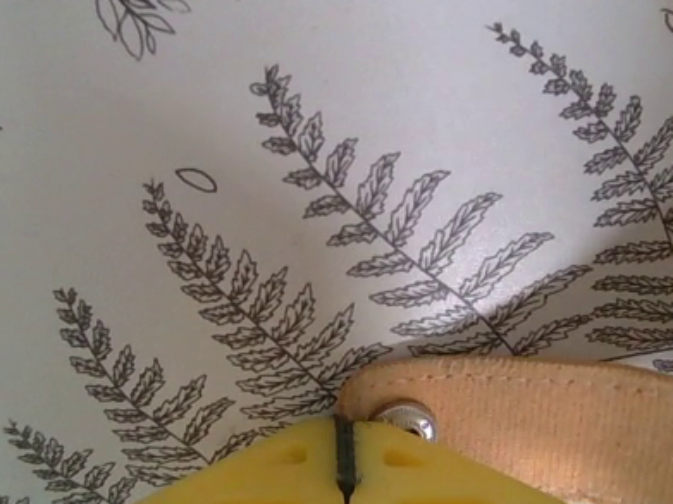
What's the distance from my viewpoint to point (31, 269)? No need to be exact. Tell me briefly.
The range from the camera to point (31, 269) is 8cm.
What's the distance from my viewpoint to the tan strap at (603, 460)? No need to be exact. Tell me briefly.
The range from the camera to the tan strap at (603, 460) is 10cm.
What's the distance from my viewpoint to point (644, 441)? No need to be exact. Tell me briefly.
The range from the camera to point (644, 441) is 10cm.
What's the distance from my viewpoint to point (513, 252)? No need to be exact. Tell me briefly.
The range from the camera to point (513, 252) is 9cm.
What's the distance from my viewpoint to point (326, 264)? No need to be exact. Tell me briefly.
The range from the camera to point (326, 264) is 9cm.
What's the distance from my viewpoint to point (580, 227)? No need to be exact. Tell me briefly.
The range from the camera to point (580, 227) is 9cm.
